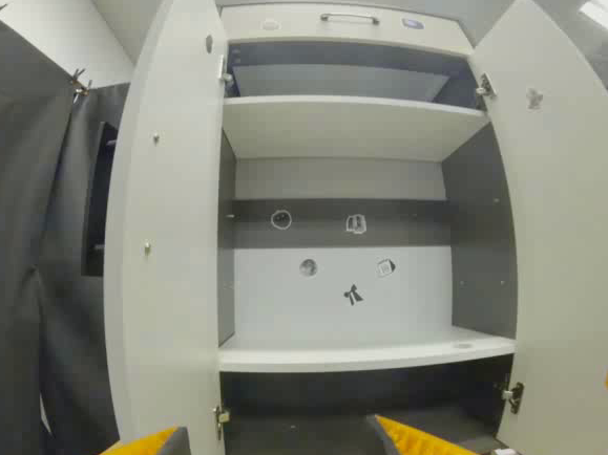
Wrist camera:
Prompt: Which is closer to the camera if you compare the spot at (489, 169) and the spot at (296, 148)?
Response: spot at (489, 169)

Prompt: Which is closer to the camera if you compare the spot at (381, 365) and the spot at (356, 177)?
Response: spot at (381, 365)

Prompt: Which is closer to the camera if you compare the spot at (333, 173) and the spot at (500, 315)?
Response: spot at (500, 315)

